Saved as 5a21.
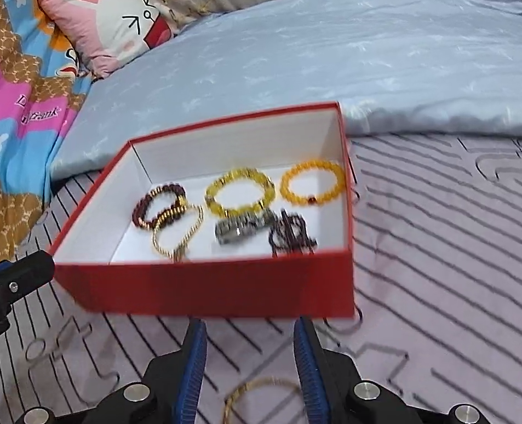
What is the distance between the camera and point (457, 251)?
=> 22.0 centimeters
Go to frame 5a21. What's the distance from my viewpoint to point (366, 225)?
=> 26.3 centimeters
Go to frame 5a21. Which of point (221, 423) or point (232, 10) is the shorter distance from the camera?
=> point (221, 423)
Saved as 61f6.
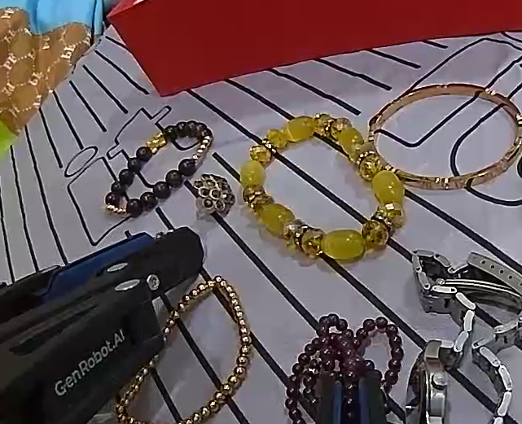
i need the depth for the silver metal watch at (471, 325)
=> 12.2 centimeters
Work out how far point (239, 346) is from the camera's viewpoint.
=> 16.3 centimeters
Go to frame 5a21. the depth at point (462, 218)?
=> 24.1 centimeters
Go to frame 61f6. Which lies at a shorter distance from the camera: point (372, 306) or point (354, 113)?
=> point (372, 306)
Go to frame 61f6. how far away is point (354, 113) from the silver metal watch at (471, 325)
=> 11.9 centimeters
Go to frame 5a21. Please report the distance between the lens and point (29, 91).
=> 56.4 centimeters
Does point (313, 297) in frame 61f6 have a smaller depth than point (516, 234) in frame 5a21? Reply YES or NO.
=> YES
